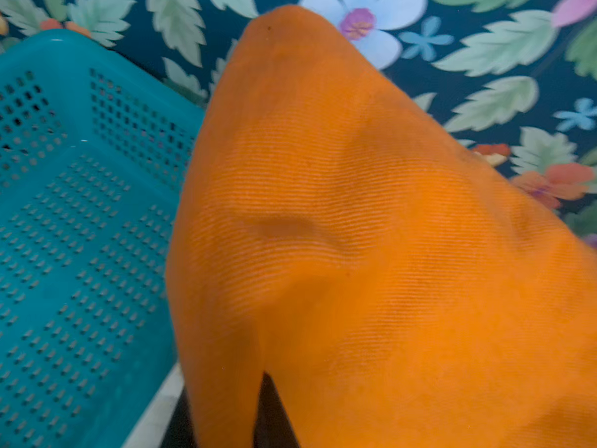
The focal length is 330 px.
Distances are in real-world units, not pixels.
The estimated distance from the spot at pixel [40, 380] to the spot at pixel [446, 432] is 289 mm.
The distance between the lens and the spot at pixel [448, 227] is 132 mm.
The distance from the camera to the spot at pixel [107, 214] is 313 mm.
The actual distance between the spot at pixel [428, 256] and the spot at pixel [107, 214] is close to 304 mm.
Of the spot at pixel [428, 256] and the spot at pixel [40, 380], the shallower in depth is the spot at pixel [428, 256].
Measured in 3D, the distance from the spot at pixel [91, 339] to the spot at pixel [372, 256] is 270 mm.
Of the spot at pixel [446, 432] and the spot at pixel [372, 256], nearest the camera position is the spot at pixel [372, 256].
From the viewpoint of this photo, the spot at pixel [91, 339] is 271 mm away.
